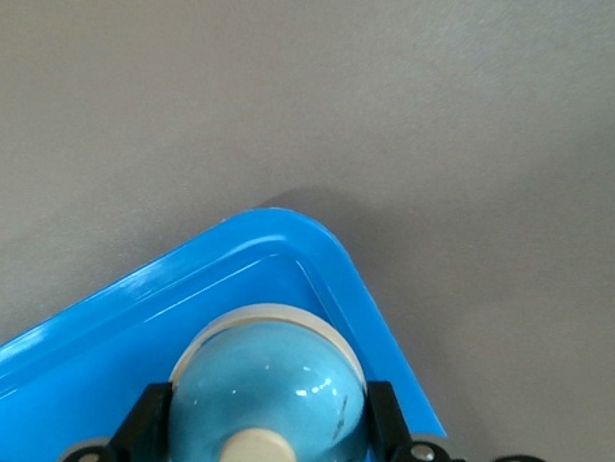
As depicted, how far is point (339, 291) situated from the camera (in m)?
0.211

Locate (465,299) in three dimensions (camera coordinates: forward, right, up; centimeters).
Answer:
(24.0, 7.5, -3.2)

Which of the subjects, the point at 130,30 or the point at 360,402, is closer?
the point at 360,402

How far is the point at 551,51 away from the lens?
0.718ft

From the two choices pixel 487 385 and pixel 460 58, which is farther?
pixel 487 385

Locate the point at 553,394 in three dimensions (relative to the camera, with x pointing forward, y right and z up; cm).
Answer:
(24.4, 11.8, -7.9)

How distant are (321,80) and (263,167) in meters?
0.048

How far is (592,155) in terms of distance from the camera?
0.225 m

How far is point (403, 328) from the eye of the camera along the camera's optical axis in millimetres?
244

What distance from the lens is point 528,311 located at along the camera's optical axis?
0.782 feet

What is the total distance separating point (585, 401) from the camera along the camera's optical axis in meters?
0.243

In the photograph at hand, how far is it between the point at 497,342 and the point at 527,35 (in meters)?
0.140

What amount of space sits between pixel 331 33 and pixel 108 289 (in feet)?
0.490

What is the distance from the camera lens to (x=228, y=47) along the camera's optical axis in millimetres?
229

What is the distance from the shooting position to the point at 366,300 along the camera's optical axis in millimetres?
210

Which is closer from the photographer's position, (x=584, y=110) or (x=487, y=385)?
(x=584, y=110)

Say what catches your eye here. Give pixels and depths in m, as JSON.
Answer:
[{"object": "blue bell", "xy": [259, 426], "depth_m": 0.127}]

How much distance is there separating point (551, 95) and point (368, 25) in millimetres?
87
